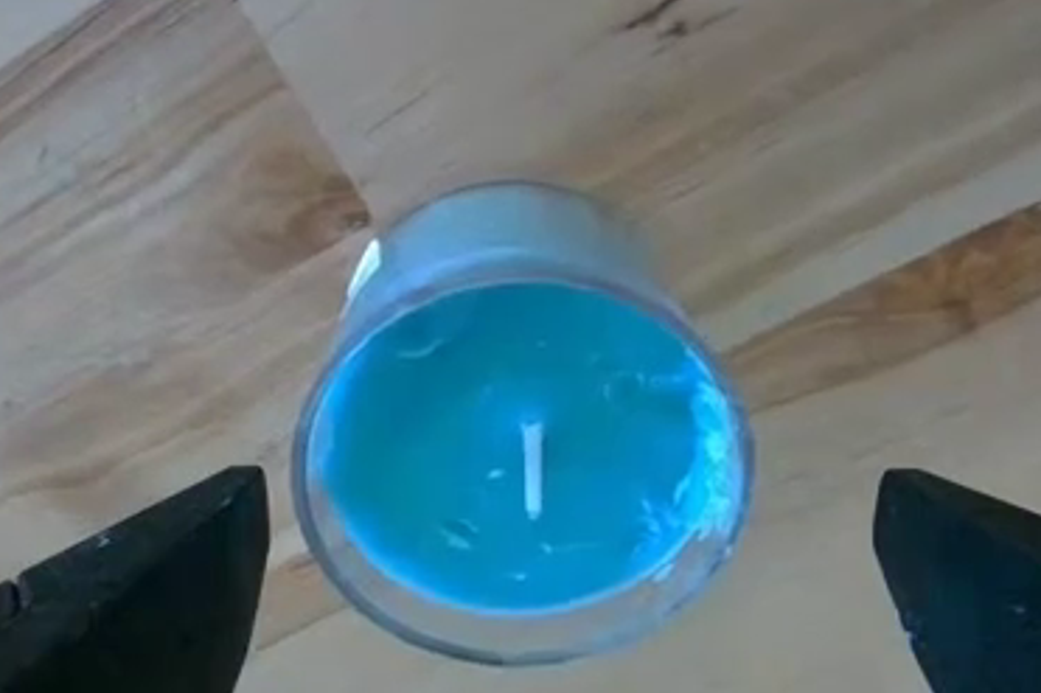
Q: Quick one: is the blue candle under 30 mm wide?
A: no
